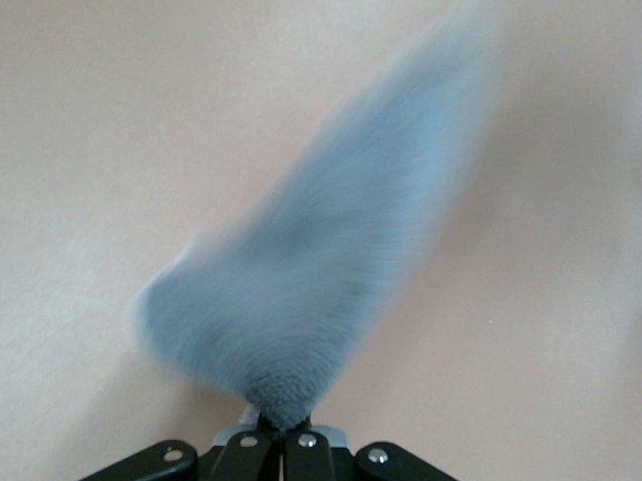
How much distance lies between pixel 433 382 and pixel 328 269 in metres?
0.230

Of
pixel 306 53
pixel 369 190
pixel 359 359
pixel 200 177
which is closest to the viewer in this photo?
pixel 369 190

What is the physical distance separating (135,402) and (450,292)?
0.884 feet

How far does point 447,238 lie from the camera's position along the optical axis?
15.54 inches

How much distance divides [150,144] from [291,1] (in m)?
0.184

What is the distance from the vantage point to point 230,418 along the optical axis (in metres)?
0.293

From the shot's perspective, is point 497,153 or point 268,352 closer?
point 268,352

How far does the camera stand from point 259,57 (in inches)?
13.89

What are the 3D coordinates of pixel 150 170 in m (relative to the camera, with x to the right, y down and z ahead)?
(-0.122, -0.050, 0.303)

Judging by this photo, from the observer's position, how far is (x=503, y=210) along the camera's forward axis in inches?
16.84

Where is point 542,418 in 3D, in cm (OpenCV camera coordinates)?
(20.9, 16.9, 40.1)

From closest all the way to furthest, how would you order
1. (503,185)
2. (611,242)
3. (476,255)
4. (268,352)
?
(268,352) → (476,255) → (503,185) → (611,242)

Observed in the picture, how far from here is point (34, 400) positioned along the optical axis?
25.2 centimetres

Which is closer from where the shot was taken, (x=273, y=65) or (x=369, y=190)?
(x=369, y=190)

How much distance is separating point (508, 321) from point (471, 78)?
248mm

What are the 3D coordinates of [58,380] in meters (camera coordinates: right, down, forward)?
(-0.162, 0.087, 0.259)

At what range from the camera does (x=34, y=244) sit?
0.267 meters

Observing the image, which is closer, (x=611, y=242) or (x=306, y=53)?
(x=306, y=53)

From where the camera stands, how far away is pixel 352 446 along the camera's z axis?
323 millimetres

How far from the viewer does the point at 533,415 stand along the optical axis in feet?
1.304

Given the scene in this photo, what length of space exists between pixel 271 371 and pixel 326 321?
0.028 metres

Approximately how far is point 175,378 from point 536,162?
1.349ft

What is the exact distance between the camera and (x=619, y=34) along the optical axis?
1.832 ft
